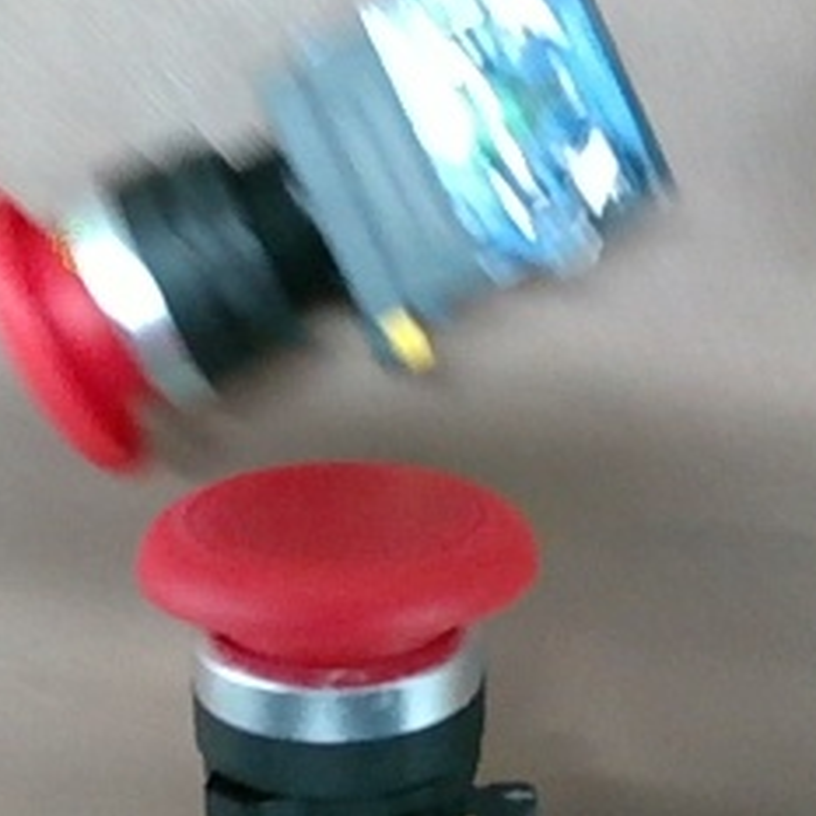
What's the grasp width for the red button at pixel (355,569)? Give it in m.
0.039
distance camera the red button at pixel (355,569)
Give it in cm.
13.1
